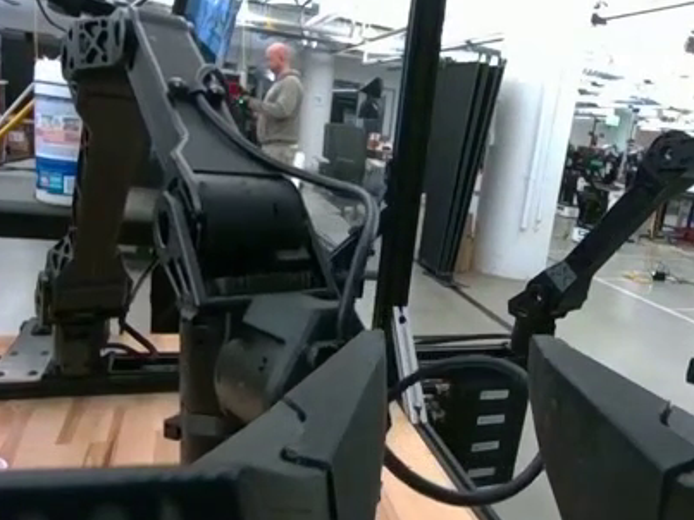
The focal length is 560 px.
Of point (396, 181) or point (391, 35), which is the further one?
point (391, 35)

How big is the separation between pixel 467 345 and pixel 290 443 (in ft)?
2.59

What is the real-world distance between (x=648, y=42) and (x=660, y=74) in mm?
303

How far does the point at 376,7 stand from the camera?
15.794ft

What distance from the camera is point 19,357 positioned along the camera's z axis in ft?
2.18

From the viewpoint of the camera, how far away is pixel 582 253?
2.352 ft

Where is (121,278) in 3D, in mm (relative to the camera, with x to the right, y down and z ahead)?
(-238, 19, 627)

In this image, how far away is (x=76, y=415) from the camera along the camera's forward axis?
0.61m

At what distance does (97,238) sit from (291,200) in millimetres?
354

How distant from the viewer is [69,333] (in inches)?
25.36

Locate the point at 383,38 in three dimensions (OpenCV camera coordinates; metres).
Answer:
(0.325, -1.936, 4.865)

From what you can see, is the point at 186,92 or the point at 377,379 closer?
the point at 377,379

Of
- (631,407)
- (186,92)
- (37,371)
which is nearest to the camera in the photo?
(631,407)

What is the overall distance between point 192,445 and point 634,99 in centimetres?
541.6

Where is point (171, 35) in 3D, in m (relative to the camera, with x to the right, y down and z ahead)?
(-0.116, -0.151, 0.388)

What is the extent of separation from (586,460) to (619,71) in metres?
5.55

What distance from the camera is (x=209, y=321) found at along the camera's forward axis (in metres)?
0.28

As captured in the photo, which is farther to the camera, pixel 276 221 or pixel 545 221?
pixel 545 221

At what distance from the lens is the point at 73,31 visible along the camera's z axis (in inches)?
16.90

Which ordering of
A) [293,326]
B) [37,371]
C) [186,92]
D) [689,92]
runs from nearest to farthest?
[293,326] < [186,92] < [37,371] < [689,92]

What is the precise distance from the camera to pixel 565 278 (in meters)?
0.74

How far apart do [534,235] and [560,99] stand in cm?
97.2

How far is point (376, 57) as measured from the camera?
4.91 m
